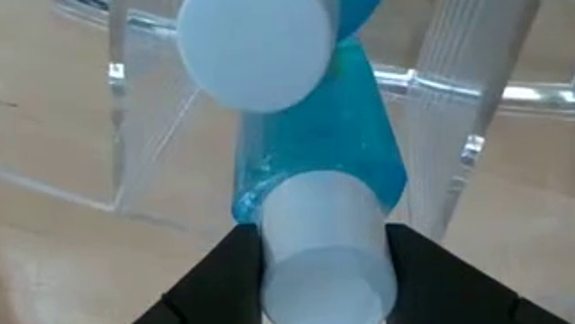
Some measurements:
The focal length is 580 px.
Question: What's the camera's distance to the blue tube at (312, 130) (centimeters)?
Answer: 11.0 cm

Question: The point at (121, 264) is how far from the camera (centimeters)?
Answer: 25.6 cm

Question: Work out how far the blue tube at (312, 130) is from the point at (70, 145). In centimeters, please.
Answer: 14.2 cm

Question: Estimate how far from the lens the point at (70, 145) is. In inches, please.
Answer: 8.7 in

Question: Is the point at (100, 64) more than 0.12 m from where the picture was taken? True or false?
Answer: true

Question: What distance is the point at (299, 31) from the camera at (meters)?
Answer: 0.080 m

